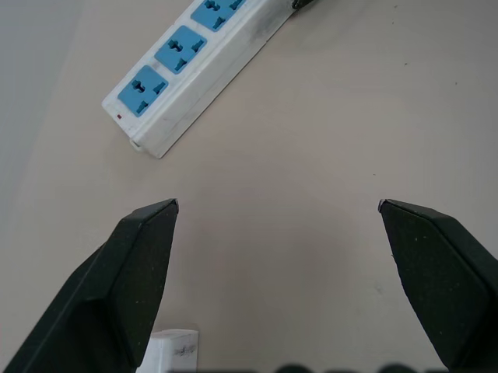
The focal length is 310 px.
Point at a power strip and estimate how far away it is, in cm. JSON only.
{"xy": [216, 35], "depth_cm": 21.0}
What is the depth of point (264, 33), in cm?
22.6
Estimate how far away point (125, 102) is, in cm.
22.0
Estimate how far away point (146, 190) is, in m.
0.226
